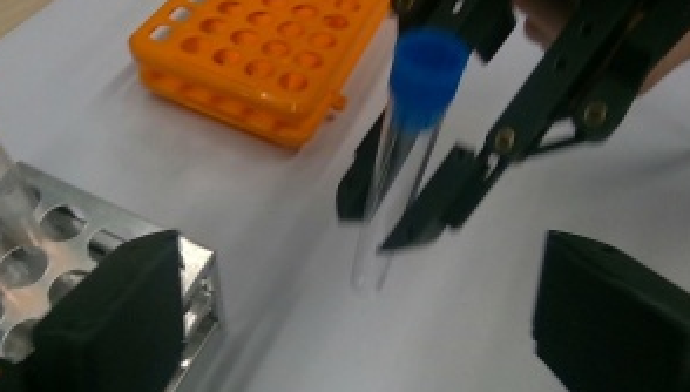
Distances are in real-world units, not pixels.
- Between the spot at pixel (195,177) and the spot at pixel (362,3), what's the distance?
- 6.7 inches
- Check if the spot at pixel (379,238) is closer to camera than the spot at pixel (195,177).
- yes
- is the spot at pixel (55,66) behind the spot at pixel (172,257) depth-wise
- yes
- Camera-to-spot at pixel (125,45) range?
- 14.8 inches
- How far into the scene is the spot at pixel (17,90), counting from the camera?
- 13.2 inches
